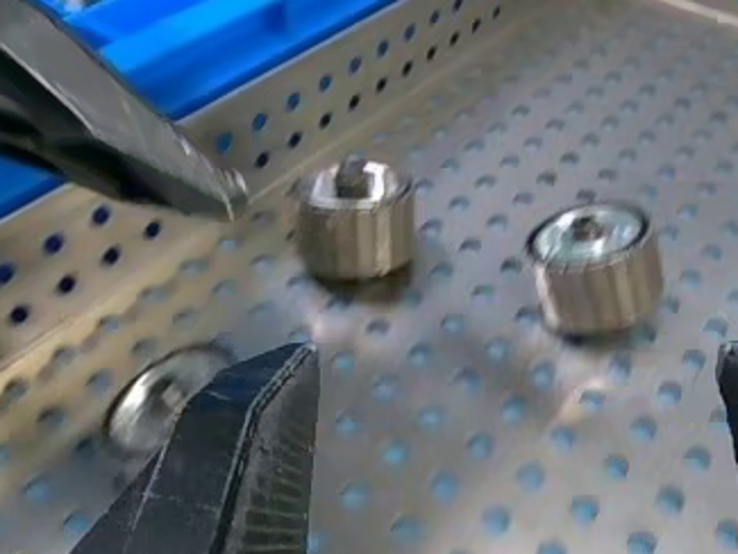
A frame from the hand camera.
What's the depth of the surface at (89, 85) in this frame, in millimetres? No need to be exact. -> approximately 117 mm
What's the depth of the surface at (502, 316) in this frame, in millimetres? No need to be exact. -> approximately 256 mm
What's the depth of the surface at (66, 284) in this frame, in millimetres? No need to be exact. -> approximately 253 mm
What's the depth of the surface at (219, 475) in this frame, in millimetres? No need to be exact. -> approximately 73 mm
What's the depth of the surface at (539, 337) in this frame, in millimetres? No need to be exact. -> approximately 250 mm
What's the depth of the surface at (273, 194) in this frame, in millimetres? No need to be exact. -> approximately 297 mm
More than 200 mm between the camera and the surface at (23, 141)? Answer yes or no. -> no
